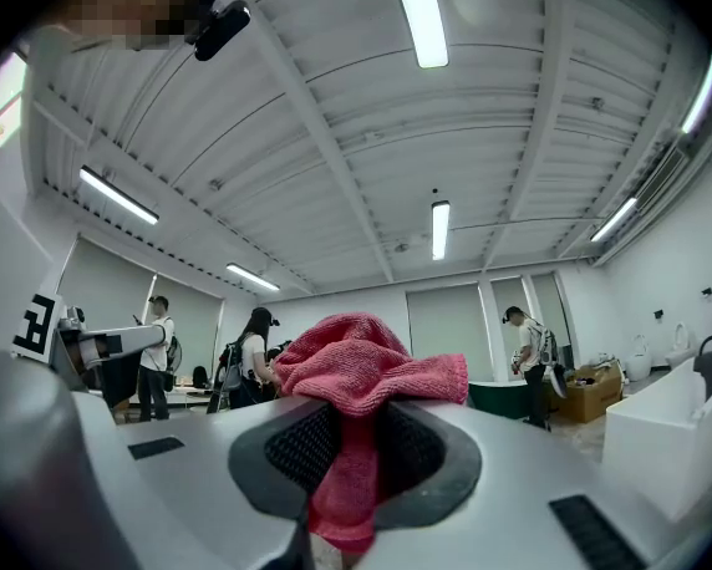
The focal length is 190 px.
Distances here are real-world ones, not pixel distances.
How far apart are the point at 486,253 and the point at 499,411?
102.92 inches

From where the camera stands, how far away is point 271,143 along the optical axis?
138.1cm

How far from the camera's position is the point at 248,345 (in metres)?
1.312

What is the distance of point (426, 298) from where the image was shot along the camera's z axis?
3.687 metres

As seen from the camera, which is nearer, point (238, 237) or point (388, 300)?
point (238, 237)

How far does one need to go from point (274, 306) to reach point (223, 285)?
4.506ft

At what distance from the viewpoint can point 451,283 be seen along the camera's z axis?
357.1cm

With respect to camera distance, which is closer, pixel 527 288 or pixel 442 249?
pixel 442 249

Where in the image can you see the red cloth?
[361, 380]

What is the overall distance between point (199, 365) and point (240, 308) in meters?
1.674

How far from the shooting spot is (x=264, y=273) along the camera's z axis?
3.602m

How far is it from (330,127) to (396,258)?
2366mm

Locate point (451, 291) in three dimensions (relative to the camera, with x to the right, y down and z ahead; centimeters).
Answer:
(193.6, 12.6, 357.1)

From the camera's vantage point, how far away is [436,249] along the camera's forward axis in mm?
2407

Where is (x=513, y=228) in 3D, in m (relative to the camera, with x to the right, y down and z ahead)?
(2.442, -0.920, 2.366)

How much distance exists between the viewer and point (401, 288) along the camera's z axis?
12.645 feet

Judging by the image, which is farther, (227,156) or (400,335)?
(400,335)

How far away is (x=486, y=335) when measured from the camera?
3.045 meters
